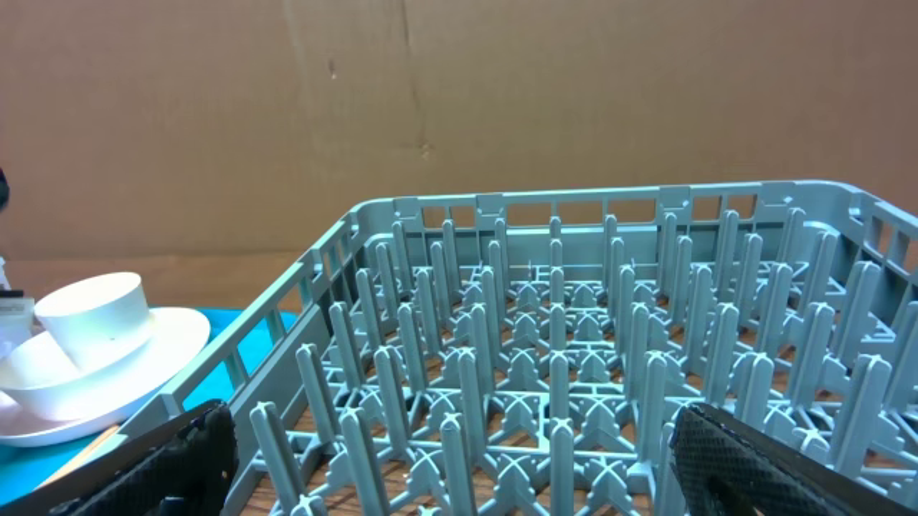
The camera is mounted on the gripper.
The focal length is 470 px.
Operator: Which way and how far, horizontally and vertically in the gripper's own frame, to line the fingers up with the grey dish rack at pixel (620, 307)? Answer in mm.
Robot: Go 139mm to the right and 134mm down.
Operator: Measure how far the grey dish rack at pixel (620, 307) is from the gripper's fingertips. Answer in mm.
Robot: That's about 334mm.
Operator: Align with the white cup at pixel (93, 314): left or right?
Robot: Pretty sure it's left.
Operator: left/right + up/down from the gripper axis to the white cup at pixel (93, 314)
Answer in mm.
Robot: Move the gripper 295mm to the left and 128mm down.
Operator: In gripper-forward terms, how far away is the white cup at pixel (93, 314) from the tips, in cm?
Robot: Roughly 24.7cm ahead of the tips.
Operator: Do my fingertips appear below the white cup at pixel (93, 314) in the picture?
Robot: Yes.
